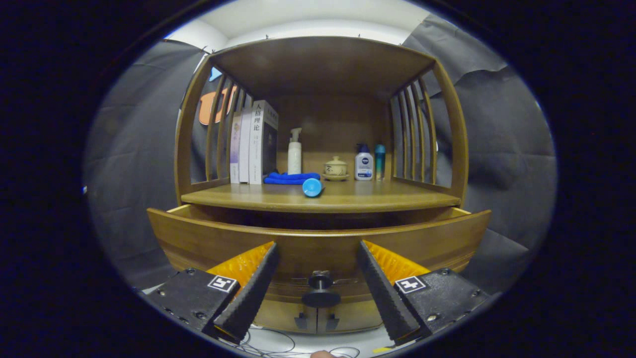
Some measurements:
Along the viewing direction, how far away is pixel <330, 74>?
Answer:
around 37.9 cm
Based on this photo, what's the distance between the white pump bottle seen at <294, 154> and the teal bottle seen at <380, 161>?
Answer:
around 29.6 cm
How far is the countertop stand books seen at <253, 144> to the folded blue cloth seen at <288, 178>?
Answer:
around 14.7 cm
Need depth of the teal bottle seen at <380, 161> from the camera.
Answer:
around 53.4 cm
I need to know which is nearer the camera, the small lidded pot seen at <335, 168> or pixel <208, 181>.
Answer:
pixel <208, 181>
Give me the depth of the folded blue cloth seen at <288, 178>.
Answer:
around 42.2 cm
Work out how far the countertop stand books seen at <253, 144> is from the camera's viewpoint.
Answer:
around 40.1 cm
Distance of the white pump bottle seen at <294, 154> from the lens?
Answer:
around 50.8 cm
